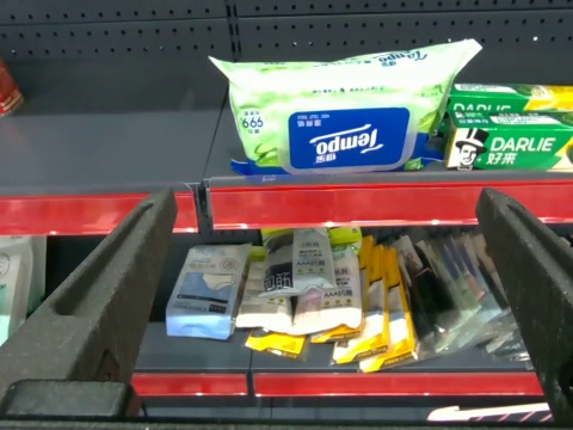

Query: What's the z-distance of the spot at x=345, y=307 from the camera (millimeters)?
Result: About 670 mm.
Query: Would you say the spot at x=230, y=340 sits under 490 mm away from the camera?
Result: No.
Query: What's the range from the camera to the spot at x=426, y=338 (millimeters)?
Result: It's 667 mm away.
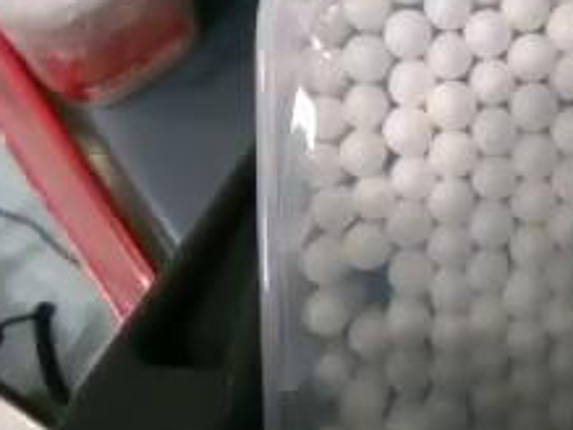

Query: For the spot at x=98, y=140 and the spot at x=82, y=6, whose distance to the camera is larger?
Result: The spot at x=98, y=140 is deeper.
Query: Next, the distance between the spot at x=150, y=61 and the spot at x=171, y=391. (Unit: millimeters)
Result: Somewhere around 227 mm.
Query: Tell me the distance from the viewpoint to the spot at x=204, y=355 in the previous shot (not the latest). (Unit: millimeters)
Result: Close to 701 mm.
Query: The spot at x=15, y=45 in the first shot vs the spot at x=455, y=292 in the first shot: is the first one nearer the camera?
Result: Yes.
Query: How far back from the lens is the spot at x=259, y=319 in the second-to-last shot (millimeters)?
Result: I'd say 713 mm.
